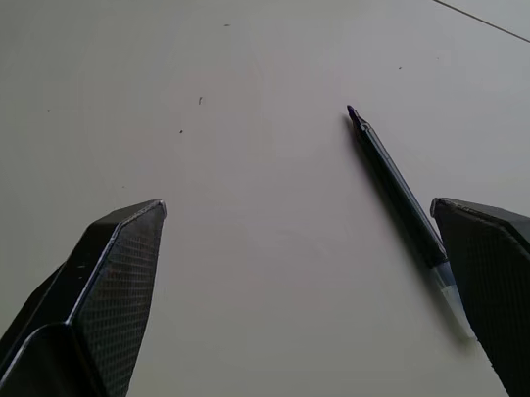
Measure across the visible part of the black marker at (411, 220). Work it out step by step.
Physical size ≈ 1.2 cm
Edges: (403, 225), (424, 213)
Apparent size = sqrt((424 - 403)^2 + (225 - 213)^2) = 24 px
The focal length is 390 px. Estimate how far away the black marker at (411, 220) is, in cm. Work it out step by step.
Depth = focal length * physical size / apparent size = 390 * 1.2 / 24 = 19.5 cm
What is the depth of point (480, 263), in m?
0.079
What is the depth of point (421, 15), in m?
0.286
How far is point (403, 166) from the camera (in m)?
0.219
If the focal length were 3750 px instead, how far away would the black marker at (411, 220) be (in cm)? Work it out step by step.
Depth = focal length * physical size / apparent size = 3750 * 1.2 / 24 = 187.5 cm
